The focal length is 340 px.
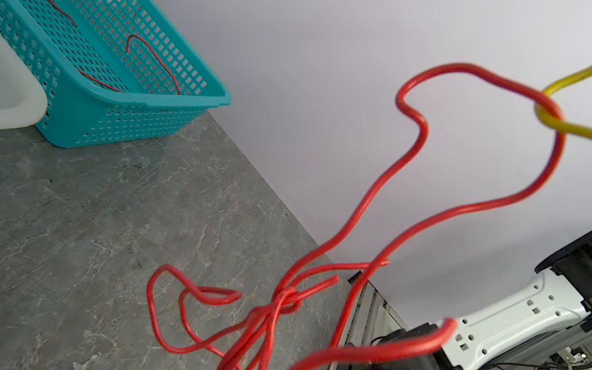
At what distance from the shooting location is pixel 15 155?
1.103 ft

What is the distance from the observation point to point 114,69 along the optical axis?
21.58 inches

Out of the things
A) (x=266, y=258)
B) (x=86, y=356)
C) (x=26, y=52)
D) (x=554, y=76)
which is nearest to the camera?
(x=86, y=356)

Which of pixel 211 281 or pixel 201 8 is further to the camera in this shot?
pixel 201 8

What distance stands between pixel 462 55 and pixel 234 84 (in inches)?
17.49

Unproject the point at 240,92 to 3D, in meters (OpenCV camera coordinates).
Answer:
(-0.115, -0.181, 0.736)

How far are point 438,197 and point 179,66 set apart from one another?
1.667 feet

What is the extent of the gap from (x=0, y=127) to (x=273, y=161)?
0.535 meters

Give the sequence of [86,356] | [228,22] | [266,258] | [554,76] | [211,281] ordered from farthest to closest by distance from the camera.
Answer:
[228,22] → [554,76] → [266,258] → [211,281] → [86,356]

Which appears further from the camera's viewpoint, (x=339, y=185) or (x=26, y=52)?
(x=339, y=185)

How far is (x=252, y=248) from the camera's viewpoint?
506 mm

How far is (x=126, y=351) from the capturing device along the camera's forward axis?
28.8 centimetres

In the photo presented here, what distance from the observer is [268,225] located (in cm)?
58.3

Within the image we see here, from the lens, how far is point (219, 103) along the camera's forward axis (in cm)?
48.7

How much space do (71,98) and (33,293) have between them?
0.163 m

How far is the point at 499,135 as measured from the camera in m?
0.604

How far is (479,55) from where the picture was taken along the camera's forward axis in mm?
591

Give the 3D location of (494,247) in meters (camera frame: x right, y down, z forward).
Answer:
(0.385, 0.114, 0.640)

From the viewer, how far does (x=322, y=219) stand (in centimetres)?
73.1

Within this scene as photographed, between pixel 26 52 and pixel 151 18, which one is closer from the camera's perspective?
pixel 26 52

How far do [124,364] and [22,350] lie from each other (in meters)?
0.069

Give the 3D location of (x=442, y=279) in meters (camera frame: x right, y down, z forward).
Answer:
(0.304, 0.184, 0.682)

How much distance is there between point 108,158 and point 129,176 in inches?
1.20
